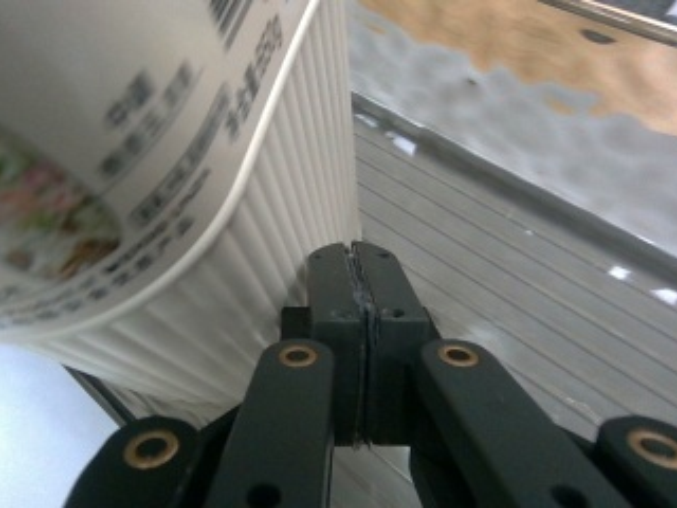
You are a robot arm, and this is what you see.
Estimate the distance from the camera to the point at (673, 197). A rough figure will do.
Looks like 16 cm.
Estimate the distance from the camera to the point at (635, 37). A rough figure will do.
Looks like 12 cm.
Estimate the distance from the camera to the point at (466, 111). A rough figure will do.
Looks like 18 cm.
Estimate the distance from the camera to the point at (485, 339). A rough figure will do.
Looks like 16 cm.
Estimate the distance from the camera to the point at (453, 159). A rough figure will do.
Looks like 20 cm.
